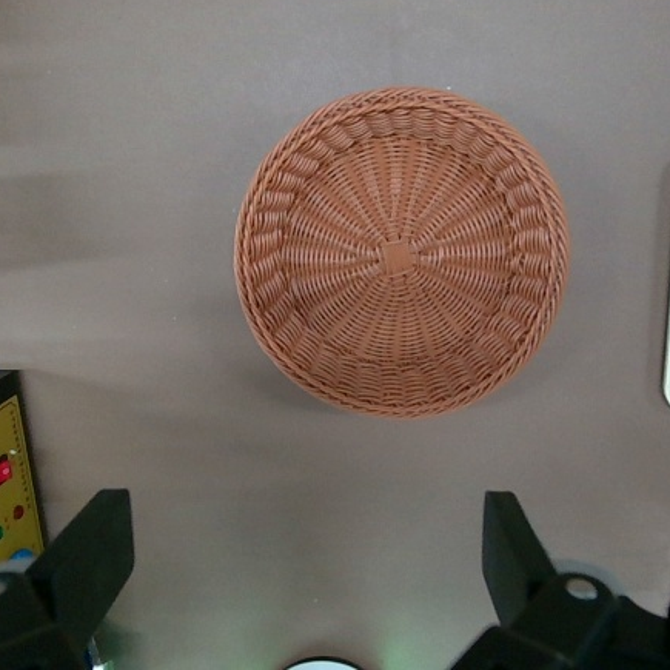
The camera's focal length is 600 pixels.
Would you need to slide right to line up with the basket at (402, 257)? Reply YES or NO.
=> YES
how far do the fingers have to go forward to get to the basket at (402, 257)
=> around 41.5 centimeters
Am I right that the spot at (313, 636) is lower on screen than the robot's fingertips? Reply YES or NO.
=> YES
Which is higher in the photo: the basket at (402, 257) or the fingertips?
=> the basket at (402, 257)
